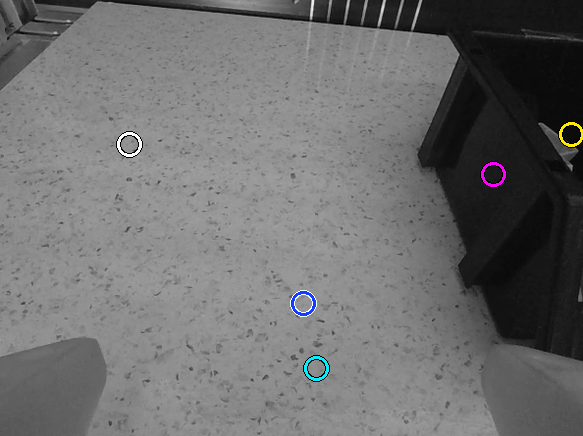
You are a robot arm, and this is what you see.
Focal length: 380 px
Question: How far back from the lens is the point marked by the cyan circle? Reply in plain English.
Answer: In this image, the depth of the point marked by the cyan circle is roughly 6.3 inches.

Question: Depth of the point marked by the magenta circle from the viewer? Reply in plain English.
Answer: The point marked by the magenta circle is at a depth of 7.1 inches.

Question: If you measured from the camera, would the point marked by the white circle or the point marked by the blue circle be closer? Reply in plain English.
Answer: In this photo, of the point marked by the white circle and the point marked by the blue circle, the one closer to the camera is the point marked by the blue circle.

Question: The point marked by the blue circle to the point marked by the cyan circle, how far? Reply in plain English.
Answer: The distance separating the point marked by the blue circle and the point marked by the cyan circle is roughly 1.2 inches.

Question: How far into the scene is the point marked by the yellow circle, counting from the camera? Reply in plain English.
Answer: The point marked by the yellow circle appears at a camera distance of 10.0 inches.

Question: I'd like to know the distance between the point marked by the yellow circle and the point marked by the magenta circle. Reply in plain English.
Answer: A string stretched from the point marked by the yellow circle to the point marked by the magenta circle would measure 4.7 inches.

